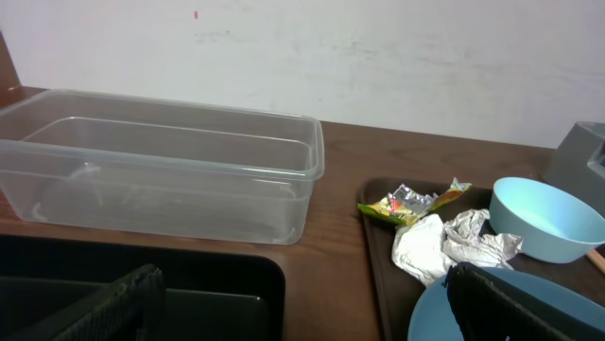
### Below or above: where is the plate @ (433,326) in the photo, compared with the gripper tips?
below

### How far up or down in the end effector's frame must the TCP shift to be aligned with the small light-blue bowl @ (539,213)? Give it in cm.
15.5 cm down

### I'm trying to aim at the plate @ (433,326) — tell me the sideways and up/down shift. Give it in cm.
10.1 cm to the right and 14.0 cm down

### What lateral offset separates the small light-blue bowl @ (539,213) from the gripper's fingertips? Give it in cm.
31.1 cm to the right

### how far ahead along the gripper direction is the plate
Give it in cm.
~8.9 cm

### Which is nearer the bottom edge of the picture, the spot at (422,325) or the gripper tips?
the spot at (422,325)

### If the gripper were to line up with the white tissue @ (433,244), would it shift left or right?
right

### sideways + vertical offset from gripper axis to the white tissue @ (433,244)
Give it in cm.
13.3 cm to the right and 13.3 cm down

